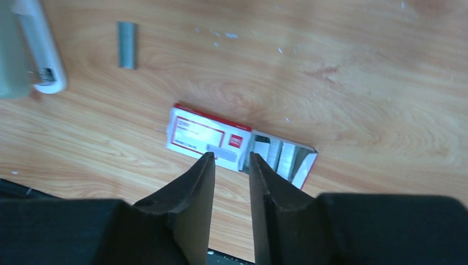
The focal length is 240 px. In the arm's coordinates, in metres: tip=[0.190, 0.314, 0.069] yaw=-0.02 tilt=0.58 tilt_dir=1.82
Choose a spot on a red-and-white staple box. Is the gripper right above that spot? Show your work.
Red-and-white staple box: pixel (209, 137)
Spot straight below the gripper: (234, 135)
Gap right in the picture ~ -0.020 m
Gap up in the picture ~ -0.001 m
Picture right, in the arm's axes = (cos(yaw), sin(yaw)) = (cos(-0.02), sin(-0.02)) = (1.000, -0.020)
Picture up, in the arm's axes = (-sin(yaw), cos(yaw)) = (0.020, 1.000)
Move = gap right * picture right + gap up * picture up = -0.020 * (1.000, -0.020) + (-0.001) * (0.020, 1.000) = (-0.020, -0.001) m
Goal = tip + move = (0.190, 0.314) + (-0.020, -0.001) = (0.170, 0.313) m
Distance to move = sqrt((-0.020)**2 + (-0.001)**2) = 0.02002 m
Lined up (within 0.02 m)? 0.02002 >= 0.02, so no
